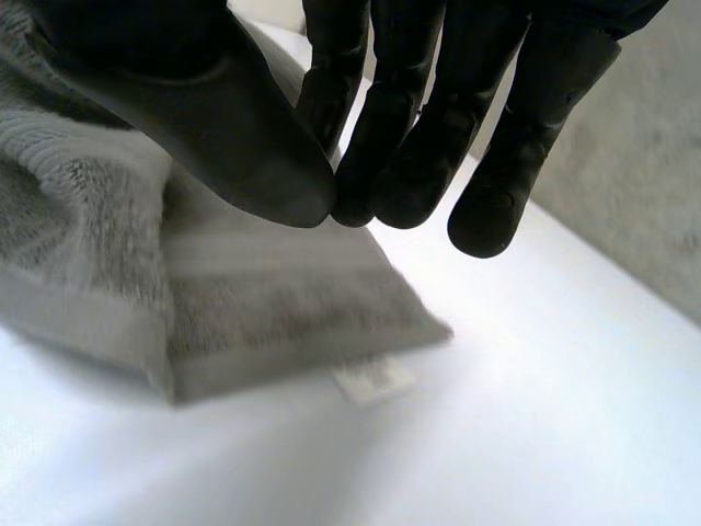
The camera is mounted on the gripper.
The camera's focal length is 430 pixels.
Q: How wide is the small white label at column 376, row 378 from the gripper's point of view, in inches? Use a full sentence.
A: The estimated width of the small white label at column 376, row 378 is 0.9 inches.
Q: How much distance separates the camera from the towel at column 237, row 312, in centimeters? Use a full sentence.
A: Along the camera's viewing axis, the towel at column 237, row 312 is 22.3 centimeters out.
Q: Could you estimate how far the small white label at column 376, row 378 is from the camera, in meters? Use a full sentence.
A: The small white label at column 376, row 378 appears at a camera distance of 0.228 meters.
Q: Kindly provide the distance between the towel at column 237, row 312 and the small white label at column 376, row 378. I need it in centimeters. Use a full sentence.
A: Taking depth into account, the towel at column 237, row 312 and the small white label at column 376, row 378 are 8.0 centimeters apart.
